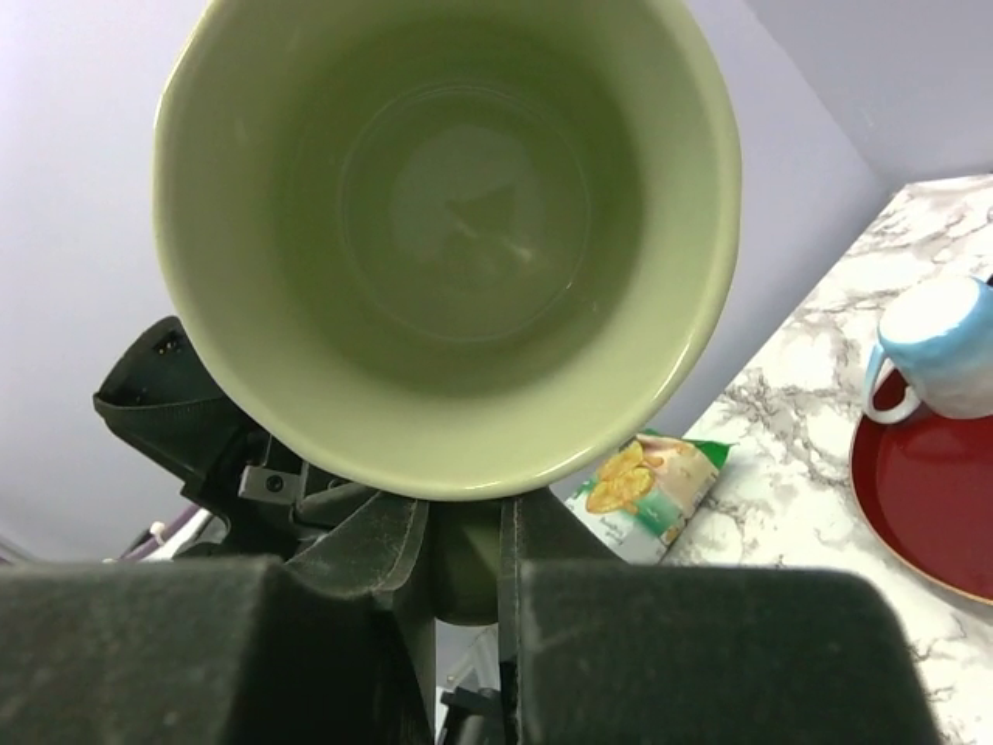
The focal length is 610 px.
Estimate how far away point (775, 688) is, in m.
0.030
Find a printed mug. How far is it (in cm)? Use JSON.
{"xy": [936, 329], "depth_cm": 45.7}
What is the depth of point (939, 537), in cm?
44.4
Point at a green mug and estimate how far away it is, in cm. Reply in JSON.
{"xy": [446, 218], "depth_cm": 15.0}
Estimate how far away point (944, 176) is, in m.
0.730
